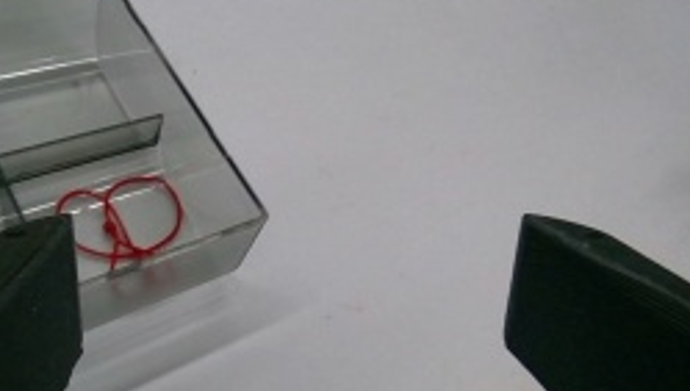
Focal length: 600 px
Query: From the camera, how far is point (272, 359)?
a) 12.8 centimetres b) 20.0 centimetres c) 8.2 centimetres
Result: b) 20.0 centimetres
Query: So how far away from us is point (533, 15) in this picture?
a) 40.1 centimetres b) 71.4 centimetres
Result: a) 40.1 centimetres
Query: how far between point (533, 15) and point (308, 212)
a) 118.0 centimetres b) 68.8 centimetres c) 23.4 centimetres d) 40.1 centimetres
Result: c) 23.4 centimetres
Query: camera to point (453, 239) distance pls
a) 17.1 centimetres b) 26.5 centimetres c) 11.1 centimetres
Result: b) 26.5 centimetres
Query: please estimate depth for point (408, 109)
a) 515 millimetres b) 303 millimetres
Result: b) 303 millimetres
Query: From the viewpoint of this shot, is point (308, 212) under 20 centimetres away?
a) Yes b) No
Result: b) No
